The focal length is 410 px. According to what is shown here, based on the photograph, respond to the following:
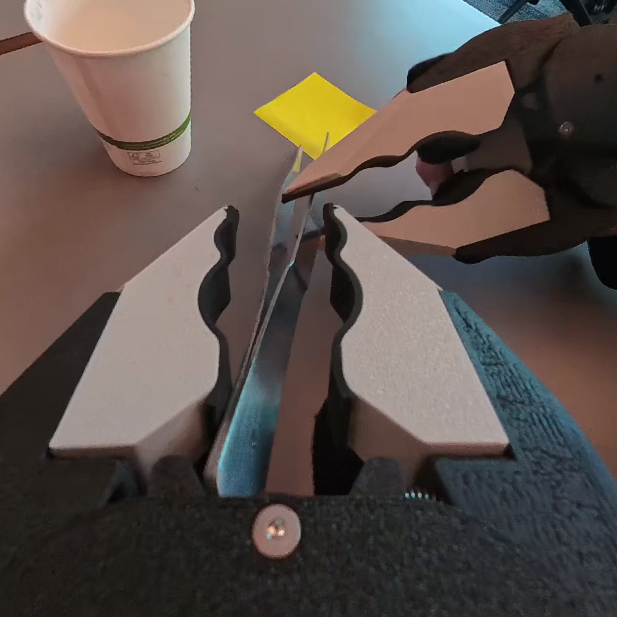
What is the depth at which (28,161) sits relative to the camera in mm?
277

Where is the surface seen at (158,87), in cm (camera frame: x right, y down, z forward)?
(-8.8, -12.9, 21.3)

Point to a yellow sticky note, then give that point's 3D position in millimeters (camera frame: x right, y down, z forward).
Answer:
(312, 109), at (2, -178, 335)

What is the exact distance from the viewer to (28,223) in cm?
26.0

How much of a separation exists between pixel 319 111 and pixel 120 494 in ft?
1.119

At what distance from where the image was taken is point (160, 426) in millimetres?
68

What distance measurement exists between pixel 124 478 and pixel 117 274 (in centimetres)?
22.2

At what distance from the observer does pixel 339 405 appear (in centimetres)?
8.0

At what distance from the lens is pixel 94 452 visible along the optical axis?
0.065 metres

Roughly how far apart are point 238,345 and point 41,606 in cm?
20.5

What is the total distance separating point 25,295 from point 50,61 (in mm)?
229

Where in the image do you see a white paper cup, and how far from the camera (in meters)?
(125, 72), 0.194 meters

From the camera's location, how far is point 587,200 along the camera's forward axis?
0.167 metres

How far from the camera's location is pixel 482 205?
16.5 cm

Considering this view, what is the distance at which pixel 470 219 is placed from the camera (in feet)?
0.543

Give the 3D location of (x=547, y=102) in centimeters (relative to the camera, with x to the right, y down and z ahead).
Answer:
(9.3, -8.3, 15.6)
